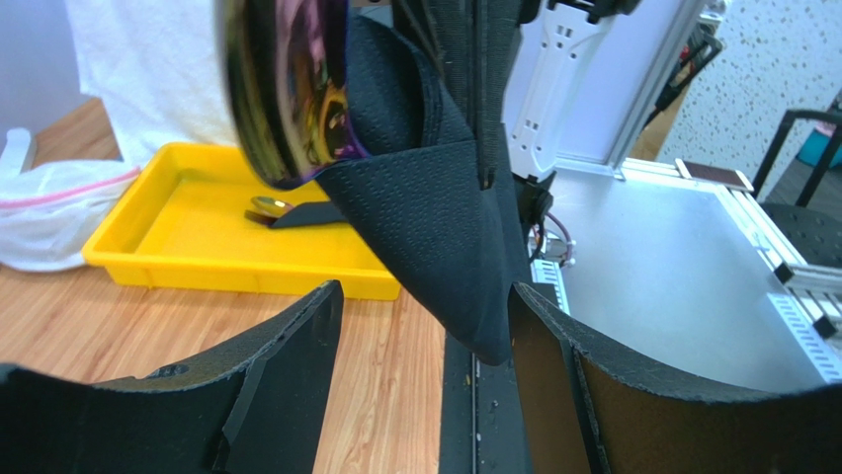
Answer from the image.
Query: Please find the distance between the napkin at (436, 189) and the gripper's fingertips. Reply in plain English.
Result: Distance is 0.050m.
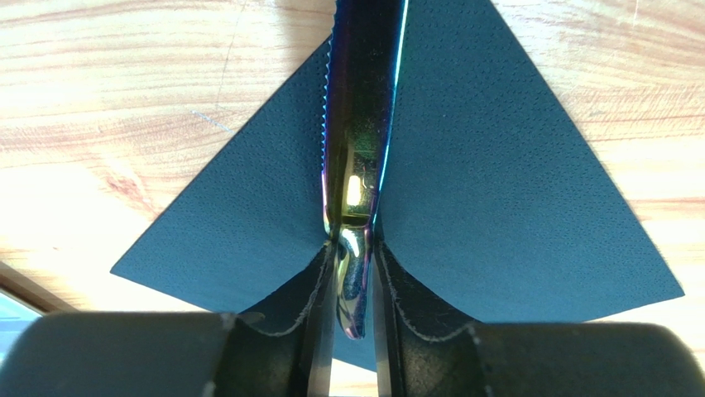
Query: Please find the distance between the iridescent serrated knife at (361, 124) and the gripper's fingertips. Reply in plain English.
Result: Distance is 0.063m.
